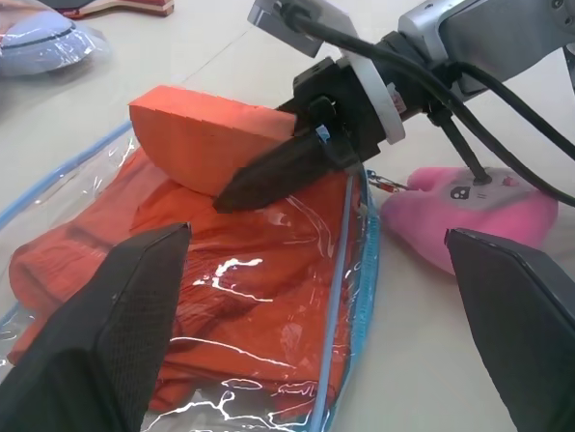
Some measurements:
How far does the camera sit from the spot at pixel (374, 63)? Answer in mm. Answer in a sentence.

In this image, the depth of the spot at pixel (374, 63) is roughly 184 millimeters.

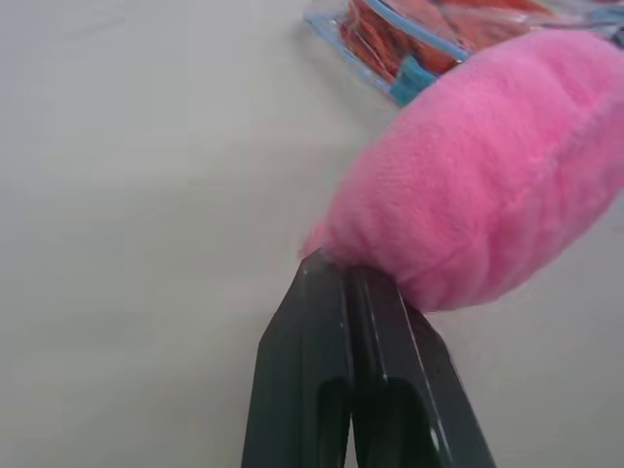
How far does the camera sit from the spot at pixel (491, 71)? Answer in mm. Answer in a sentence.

In this image, the depth of the spot at pixel (491, 71) is roughly 80 millimeters.

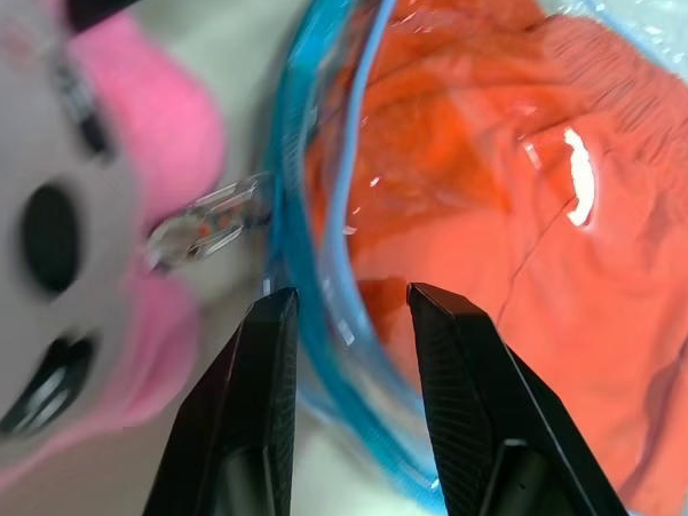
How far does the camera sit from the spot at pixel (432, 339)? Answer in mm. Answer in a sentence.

In this image, the depth of the spot at pixel (432, 339) is roughly 84 millimeters.

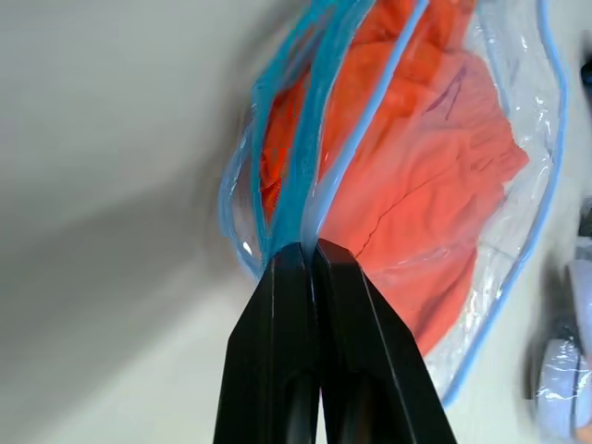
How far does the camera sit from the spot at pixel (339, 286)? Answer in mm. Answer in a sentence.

In this image, the depth of the spot at pixel (339, 286) is roughly 71 millimeters.

